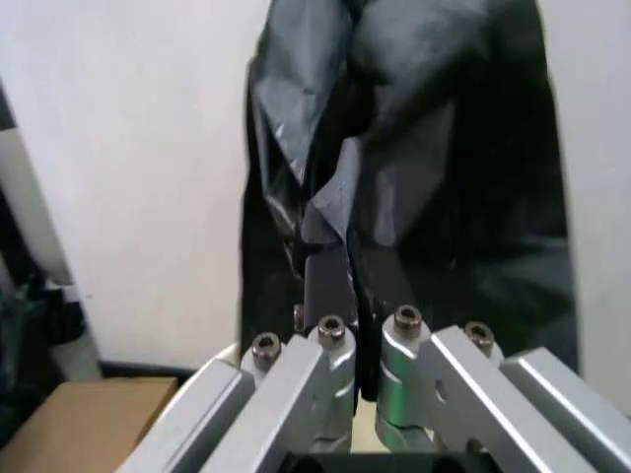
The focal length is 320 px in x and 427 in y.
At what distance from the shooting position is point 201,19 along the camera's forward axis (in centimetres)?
48.2

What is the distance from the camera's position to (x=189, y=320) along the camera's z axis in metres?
0.68

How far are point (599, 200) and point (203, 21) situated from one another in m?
0.58

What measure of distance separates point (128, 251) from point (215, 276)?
20.8 centimetres

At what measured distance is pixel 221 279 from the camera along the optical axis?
623 mm

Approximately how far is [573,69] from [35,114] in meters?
0.90

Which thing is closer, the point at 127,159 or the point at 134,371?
the point at 127,159

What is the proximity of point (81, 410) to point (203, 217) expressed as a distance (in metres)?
0.43

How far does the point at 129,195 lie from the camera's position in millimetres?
627

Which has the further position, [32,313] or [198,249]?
[32,313]

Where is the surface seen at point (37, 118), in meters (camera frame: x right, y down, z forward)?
(-0.548, -0.180, 0.638)

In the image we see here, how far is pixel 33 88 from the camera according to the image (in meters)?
0.62

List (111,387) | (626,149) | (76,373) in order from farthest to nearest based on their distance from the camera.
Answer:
1. (76,373)
2. (111,387)
3. (626,149)

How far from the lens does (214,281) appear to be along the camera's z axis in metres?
0.63

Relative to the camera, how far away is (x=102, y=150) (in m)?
0.61

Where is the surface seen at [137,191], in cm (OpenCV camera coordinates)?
(-33.6, -6.8, 61.9)

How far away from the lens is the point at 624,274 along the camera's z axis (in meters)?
0.42

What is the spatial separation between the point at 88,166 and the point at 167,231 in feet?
0.63

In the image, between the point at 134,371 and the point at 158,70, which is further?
the point at 134,371

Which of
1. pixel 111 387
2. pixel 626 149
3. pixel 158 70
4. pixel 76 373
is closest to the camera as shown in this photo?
pixel 626 149

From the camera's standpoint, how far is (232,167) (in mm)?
543

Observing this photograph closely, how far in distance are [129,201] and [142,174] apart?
61 millimetres

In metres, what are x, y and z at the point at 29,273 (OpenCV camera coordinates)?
(-0.959, 0.089, 1.081)
